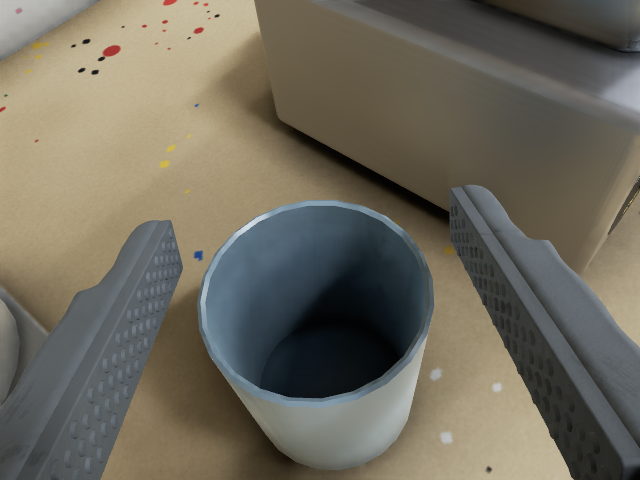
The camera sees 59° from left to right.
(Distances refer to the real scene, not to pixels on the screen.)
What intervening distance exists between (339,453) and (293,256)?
0.072 meters

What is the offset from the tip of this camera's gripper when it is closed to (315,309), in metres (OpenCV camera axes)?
(0.000, 0.033, 0.076)

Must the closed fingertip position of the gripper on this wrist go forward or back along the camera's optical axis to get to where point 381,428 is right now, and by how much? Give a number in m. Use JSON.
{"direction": "forward", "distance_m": 0.020}

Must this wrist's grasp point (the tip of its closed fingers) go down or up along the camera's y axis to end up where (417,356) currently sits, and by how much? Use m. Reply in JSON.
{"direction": "down", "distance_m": 0.037}

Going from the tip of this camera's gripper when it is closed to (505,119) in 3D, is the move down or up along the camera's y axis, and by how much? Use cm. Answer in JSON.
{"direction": "up", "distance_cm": 4.1}

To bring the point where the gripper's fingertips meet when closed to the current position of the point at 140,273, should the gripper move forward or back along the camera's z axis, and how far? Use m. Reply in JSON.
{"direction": "back", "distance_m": 0.031}

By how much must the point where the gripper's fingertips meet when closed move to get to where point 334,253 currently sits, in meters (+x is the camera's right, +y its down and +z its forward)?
(0.008, 0.008, 0.044)

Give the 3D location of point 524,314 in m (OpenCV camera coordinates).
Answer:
(0.039, 0.014, 0.107)

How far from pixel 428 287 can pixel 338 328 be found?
8.8cm

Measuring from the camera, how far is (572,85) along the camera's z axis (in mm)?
185

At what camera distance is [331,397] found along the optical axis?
0.151m

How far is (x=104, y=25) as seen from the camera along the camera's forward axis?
1.340 feet

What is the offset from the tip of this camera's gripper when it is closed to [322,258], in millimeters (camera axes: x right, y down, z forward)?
(3, 10, 47)

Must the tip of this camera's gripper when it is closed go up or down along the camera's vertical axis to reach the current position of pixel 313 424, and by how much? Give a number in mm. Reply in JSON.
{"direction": "down", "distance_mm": 57}

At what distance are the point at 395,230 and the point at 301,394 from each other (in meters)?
0.090

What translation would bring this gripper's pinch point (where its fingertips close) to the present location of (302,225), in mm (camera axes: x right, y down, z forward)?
(-4, -2, 30)

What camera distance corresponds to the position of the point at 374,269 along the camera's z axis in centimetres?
20.9

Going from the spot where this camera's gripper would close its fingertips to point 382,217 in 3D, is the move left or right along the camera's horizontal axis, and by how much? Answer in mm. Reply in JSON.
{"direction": "right", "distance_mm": 23}

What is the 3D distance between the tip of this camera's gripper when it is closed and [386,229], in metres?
0.029

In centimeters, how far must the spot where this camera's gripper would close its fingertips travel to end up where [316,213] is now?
2.6
